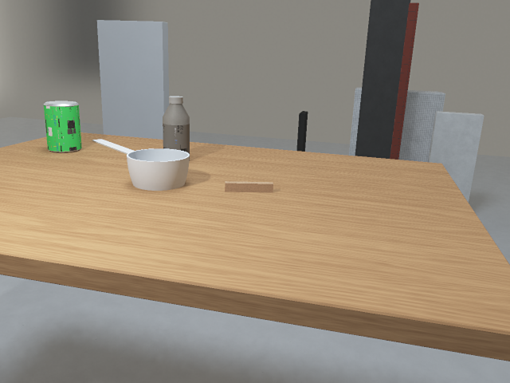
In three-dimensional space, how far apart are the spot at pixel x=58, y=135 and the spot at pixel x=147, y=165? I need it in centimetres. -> 37.1 cm.
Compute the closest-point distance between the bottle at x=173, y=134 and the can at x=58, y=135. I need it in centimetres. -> 21.2 cm.
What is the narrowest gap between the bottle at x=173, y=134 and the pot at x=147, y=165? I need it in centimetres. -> 10.3 cm.
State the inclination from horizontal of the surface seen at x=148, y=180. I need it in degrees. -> 78 degrees.
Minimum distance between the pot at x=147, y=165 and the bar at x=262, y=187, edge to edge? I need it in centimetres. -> 7.2 cm.
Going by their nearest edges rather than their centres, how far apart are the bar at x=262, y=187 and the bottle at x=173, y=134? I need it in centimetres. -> 21.6 cm.
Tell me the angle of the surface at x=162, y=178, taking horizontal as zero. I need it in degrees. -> 80 degrees.
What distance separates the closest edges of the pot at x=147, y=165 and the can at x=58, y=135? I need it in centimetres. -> 27.6 cm.
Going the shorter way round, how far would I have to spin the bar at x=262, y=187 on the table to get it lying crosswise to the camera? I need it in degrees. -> 4 degrees.
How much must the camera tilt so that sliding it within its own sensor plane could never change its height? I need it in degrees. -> 73 degrees.
